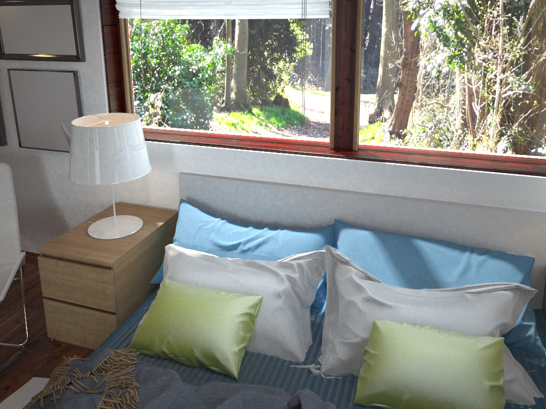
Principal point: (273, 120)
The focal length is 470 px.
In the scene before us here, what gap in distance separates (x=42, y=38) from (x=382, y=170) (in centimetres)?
206

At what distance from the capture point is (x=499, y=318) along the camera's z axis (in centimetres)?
170

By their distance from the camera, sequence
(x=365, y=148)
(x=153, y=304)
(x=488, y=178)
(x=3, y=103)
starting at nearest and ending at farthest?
(x=153, y=304), (x=488, y=178), (x=365, y=148), (x=3, y=103)

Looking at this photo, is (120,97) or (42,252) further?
(120,97)

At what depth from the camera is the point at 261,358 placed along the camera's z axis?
5.94ft

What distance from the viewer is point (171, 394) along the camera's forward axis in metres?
1.47

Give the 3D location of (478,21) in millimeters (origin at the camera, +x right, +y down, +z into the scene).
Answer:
(933, -451, 2112)

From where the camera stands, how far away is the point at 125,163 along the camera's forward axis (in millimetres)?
2244

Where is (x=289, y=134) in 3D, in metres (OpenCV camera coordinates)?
(0.09, 0.08, 2.53)

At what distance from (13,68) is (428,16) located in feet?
7.92

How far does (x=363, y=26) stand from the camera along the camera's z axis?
7.48 ft

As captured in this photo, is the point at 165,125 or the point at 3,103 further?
the point at 3,103

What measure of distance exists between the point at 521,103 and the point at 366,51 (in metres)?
0.75

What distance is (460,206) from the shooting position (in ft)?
7.01

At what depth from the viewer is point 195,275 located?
2039mm

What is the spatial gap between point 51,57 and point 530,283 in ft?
9.06

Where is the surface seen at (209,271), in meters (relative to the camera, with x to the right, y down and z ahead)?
(-0.28, 0.66, 2.04)

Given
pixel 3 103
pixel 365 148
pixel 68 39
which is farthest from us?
pixel 3 103

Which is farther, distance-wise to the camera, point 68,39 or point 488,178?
point 68,39

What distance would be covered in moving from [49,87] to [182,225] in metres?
1.19

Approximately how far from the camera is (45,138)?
2869 mm

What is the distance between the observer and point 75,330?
2.27 meters

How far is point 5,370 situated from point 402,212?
2006 mm
